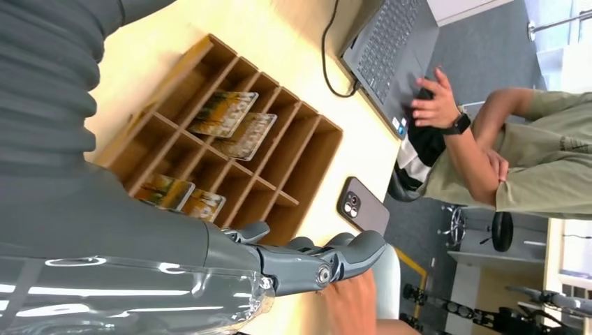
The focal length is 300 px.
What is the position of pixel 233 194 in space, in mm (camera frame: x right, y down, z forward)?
(-57, 21, 279)

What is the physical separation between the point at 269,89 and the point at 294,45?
0.607ft

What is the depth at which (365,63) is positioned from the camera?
0.558 m

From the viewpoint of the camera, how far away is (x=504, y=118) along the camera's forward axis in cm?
87.1

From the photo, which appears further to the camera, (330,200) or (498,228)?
(498,228)

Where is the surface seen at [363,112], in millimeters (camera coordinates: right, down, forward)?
(131, -113, 578)

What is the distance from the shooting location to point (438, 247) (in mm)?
2775

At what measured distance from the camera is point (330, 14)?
20.51 inches

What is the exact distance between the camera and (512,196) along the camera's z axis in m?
0.723

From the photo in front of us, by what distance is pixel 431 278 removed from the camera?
2675mm

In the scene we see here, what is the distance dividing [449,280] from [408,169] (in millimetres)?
2446

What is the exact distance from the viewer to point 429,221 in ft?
8.692

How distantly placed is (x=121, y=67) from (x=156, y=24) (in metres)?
0.065

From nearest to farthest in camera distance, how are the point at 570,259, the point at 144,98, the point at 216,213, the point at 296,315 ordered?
the point at 216,213 < the point at 144,98 < the point at 296,315 < the point at 570,259

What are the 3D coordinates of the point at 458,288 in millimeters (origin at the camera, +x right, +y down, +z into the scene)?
(1629, 1172, 2979)

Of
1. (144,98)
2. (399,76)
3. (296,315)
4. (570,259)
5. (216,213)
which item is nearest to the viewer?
(216,213)

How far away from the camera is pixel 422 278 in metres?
2.577

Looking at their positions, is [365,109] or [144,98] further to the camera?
[365,109]

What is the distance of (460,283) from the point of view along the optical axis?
2.991m

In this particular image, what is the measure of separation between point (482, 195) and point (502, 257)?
230.1cm

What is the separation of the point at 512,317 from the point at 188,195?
2.234 metres

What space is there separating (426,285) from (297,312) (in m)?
2.572
